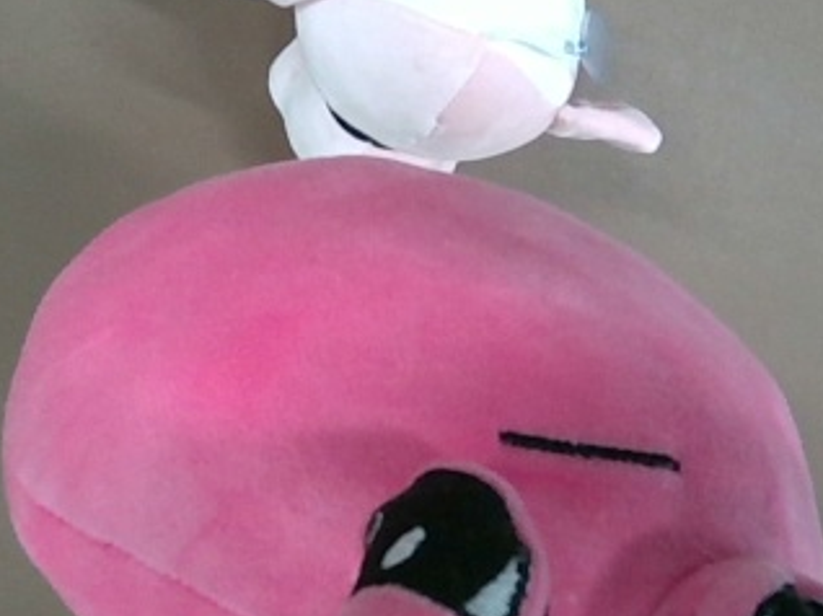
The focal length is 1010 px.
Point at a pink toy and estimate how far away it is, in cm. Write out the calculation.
Location: (296, 340)
Edges: (81, 615), (790, 422)
Apparent span = √((790 − 81)² + (615 − 422)²) = 735 px
Actual span ≈ 13.7 cm
Distance from the camera = focal length × actual span / apparent span = 1010 × 13.7 / 735 = 18.8 cm
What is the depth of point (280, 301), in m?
0.180
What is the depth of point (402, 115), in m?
0.355
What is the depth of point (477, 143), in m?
0.370
